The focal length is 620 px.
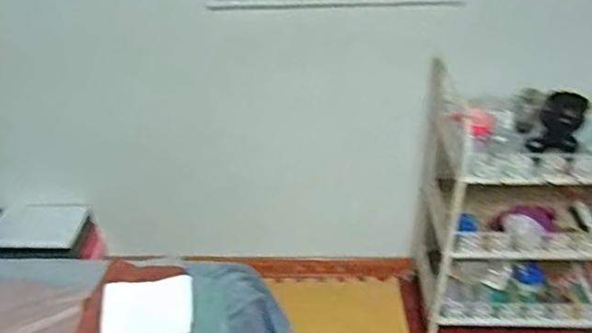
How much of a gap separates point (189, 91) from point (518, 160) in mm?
1132

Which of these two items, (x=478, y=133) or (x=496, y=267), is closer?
(x=478, y=133)

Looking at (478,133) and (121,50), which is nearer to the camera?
(478,133)

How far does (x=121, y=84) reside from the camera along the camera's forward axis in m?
2.082

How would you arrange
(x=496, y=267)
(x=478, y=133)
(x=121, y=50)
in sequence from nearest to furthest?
1. (x=478, y=133)
2. (x=496, y=267)
3. (x=121, y=50)

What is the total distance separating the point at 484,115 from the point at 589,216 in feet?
1.243

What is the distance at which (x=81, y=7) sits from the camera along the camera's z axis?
188.0cm

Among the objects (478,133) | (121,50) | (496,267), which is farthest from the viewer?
(121,50)

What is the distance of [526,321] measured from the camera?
1.698m

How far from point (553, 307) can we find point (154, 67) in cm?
142.7

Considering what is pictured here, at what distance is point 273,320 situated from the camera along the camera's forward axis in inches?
48.68

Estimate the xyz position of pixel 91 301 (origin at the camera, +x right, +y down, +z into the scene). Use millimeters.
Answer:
(-344, 227, 1013)

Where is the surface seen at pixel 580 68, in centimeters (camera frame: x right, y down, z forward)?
(75.0, -25.8, 169.0)

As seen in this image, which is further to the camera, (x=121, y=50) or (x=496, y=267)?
(x=121, y=50)

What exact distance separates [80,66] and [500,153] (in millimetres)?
1336

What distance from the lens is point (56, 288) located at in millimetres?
1150

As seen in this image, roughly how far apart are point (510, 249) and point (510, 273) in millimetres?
166

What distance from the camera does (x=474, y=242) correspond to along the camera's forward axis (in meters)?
1.566

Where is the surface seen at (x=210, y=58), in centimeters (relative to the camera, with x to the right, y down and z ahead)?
(-28.4, -35.5, 205.5)

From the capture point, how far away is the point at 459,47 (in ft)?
5.493

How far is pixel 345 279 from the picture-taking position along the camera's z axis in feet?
6.619

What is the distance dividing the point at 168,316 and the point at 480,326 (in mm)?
1036

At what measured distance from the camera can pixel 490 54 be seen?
1651mm
